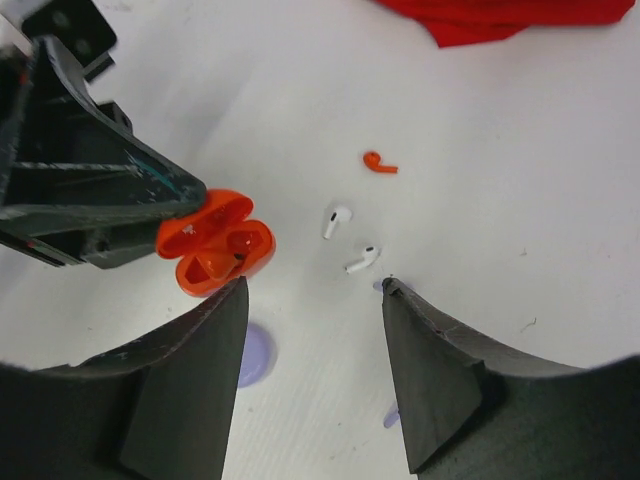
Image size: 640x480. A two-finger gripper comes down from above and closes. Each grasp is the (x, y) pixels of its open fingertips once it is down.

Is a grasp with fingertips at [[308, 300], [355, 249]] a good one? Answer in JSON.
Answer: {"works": false, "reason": "misses"}

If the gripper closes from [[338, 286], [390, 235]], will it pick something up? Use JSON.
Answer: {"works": true}

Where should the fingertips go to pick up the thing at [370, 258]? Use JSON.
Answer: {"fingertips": [[353, 290], [379, 233]]}

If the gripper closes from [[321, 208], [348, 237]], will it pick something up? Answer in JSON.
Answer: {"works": true}

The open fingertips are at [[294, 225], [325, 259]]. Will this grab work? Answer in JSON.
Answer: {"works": false, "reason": "misses"}

